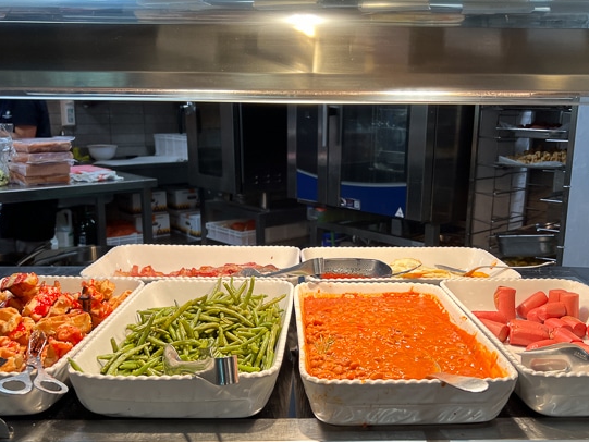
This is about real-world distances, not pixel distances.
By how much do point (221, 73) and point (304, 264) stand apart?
83 centimetres

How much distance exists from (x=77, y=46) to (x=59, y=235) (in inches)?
165

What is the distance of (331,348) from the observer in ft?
3.81

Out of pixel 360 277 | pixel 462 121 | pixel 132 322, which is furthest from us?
pixel 462 121

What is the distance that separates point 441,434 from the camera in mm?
1009

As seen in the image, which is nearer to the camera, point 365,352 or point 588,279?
point 365,352

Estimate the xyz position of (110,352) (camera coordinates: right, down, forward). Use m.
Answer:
(-0.40, 0.29, 1.22)

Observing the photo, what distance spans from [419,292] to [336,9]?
2.57 feet

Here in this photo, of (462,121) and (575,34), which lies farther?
(462,121)

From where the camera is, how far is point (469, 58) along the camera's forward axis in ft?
3.60

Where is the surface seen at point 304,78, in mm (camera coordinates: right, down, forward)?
(19, -274, 1097)

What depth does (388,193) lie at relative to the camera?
11.5 ft

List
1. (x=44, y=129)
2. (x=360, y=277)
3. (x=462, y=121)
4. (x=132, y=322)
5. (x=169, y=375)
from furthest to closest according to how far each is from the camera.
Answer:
1. (x=44, y=129)
2. (x=462, y=121)
3. (x=360, y=277)
4. (x=132, y=322)
5. (x=169, y=375)

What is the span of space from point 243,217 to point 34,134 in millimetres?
1716

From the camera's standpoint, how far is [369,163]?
3.62 meters

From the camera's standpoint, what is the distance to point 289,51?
1.09 m

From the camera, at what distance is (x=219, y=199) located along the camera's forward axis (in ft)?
15.6

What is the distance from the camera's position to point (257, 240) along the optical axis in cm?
453

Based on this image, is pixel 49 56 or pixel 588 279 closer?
pixel 49 56

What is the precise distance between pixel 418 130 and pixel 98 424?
2646mm

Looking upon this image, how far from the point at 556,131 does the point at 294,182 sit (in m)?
1.78

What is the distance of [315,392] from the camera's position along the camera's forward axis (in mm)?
1000

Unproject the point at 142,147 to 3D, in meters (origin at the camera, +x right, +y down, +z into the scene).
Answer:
(-1.84, -0.88, 6.86)
